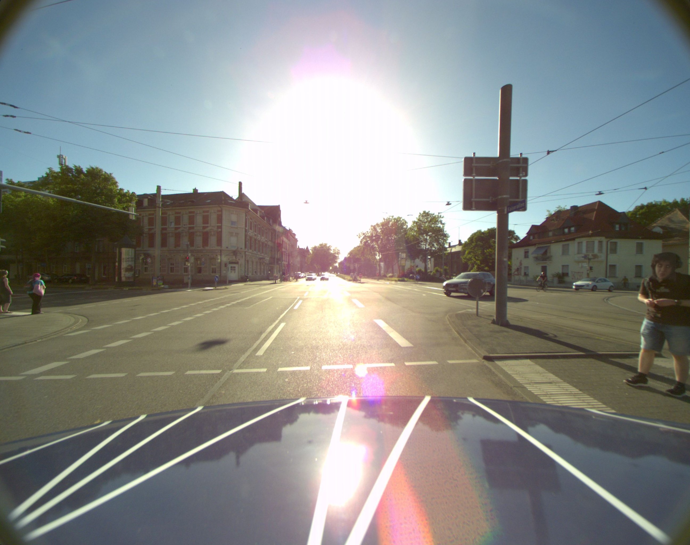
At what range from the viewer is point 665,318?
285 cm

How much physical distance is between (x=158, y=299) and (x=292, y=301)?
29.2 feet

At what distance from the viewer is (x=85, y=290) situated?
68.4ft

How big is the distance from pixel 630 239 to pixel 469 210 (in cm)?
4713

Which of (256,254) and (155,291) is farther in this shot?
(256,254)

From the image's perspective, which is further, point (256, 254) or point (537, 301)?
point (256, 254)

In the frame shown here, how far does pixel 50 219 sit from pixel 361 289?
97.3 ft

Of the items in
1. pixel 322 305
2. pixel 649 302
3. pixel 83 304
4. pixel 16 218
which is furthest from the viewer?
pixel 16 218

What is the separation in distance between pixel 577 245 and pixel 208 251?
5439 cm

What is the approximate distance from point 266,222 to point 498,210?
148 ft

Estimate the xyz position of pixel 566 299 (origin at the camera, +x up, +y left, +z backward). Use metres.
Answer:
(-1.47, -13.50, -14.88)

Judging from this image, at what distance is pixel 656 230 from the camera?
4176cm

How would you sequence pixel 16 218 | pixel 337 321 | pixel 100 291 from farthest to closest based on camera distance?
1. pixel 16 218
2. pixel 100 291
3. pixel 337 321

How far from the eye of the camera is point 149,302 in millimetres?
13649

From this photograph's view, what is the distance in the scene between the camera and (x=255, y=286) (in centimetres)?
2760

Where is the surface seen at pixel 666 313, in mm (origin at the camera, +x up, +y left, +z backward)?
(-442, -3695, -2799)

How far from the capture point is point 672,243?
3954cm

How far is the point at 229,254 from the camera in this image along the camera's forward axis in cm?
3533

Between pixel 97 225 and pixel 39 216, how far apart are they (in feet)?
13.7

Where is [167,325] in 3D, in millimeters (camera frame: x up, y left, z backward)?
(-1633, 5769, -7814)

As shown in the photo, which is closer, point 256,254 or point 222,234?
point 222,234

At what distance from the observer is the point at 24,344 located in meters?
5.82

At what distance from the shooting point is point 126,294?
1839 cm
